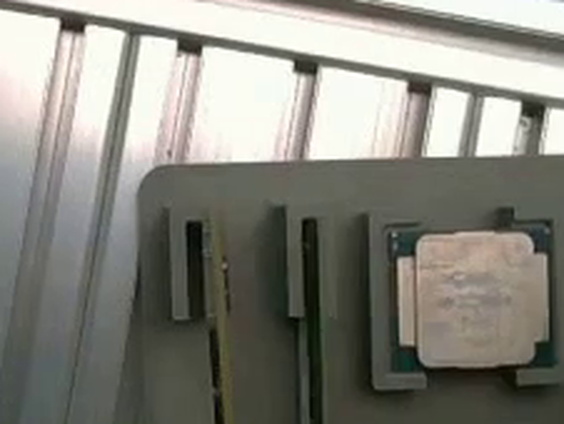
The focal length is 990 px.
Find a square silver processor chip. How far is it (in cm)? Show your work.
Location: (482, 293)
Edge pixels: (480, 233), (480, 367)
Apparent size = 367 - 233 = 134 px
Physical size ~ 4.3 cm
Distance = focal length * physical size / apparent size = 990 * 4.3 / 134 = 31.8 cm
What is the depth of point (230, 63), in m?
0.334
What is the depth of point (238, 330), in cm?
32.5
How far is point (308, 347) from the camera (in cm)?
30.6
